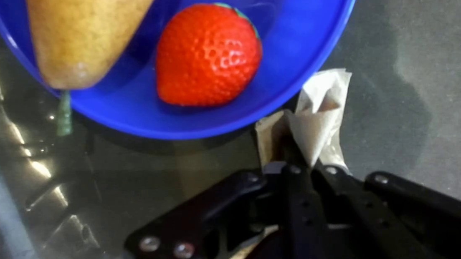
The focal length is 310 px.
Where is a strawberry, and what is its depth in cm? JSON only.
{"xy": [208, 56], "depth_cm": 11.4}
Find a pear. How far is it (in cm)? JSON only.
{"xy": [87, 22], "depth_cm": 10.0}
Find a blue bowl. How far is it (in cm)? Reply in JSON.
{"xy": [141, 122], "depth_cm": 12.8}
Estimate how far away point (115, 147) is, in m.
0.175
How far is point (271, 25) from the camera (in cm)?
15.3
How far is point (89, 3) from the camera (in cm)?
9.7
